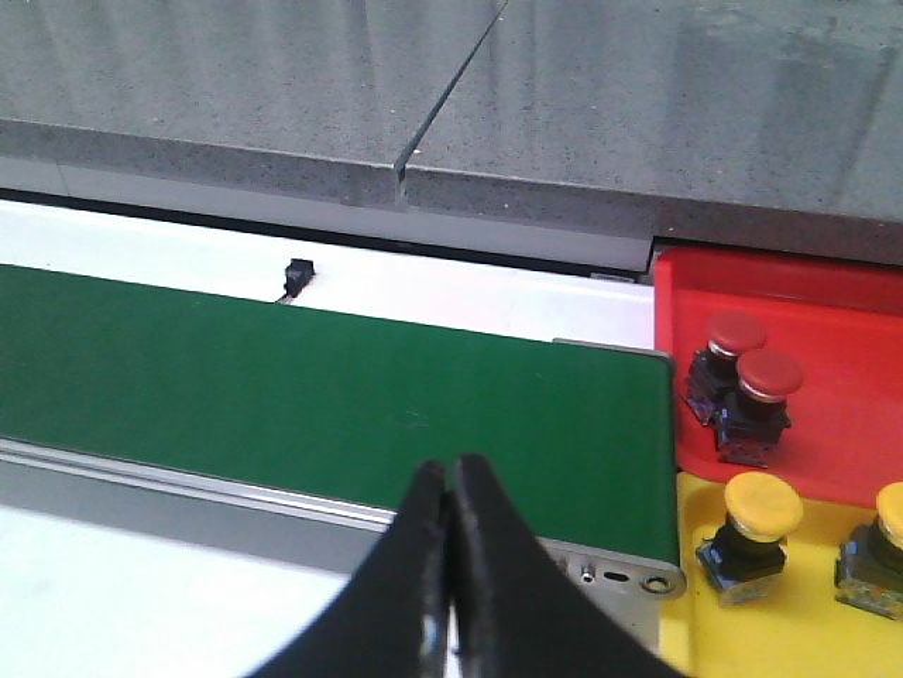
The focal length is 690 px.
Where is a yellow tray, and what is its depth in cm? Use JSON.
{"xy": [795, 632], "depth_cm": 38.1}
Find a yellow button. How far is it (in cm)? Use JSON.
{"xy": [764, 504], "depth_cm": 35.4}
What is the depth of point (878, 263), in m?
0.567
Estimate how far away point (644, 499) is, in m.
0.367
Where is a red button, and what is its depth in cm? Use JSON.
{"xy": [735, 331], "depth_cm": 45.5}
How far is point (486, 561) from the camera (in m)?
0.081
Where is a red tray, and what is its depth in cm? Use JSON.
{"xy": [828, 314], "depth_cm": 58.4}
